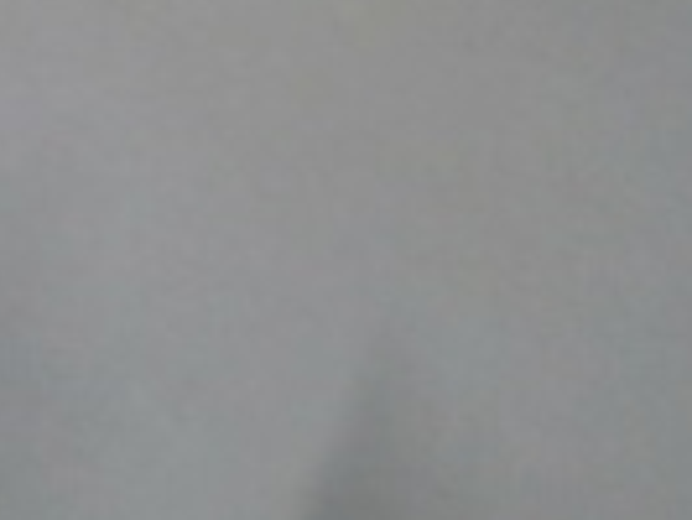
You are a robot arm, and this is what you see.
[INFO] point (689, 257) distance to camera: 197 mm
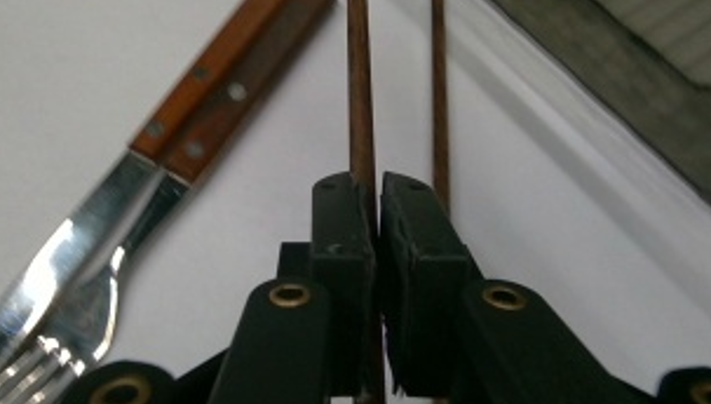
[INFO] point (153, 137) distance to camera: 171 mm
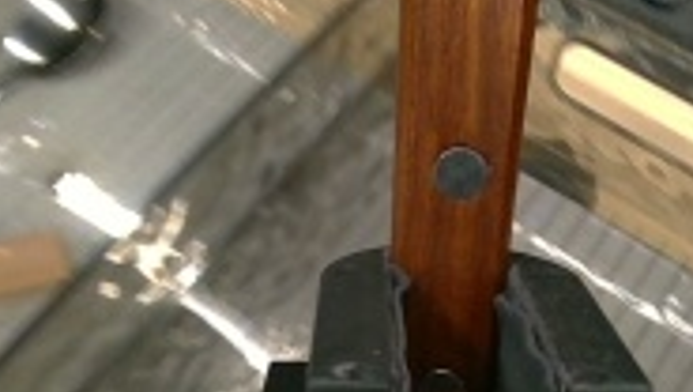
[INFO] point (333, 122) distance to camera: 246 mm
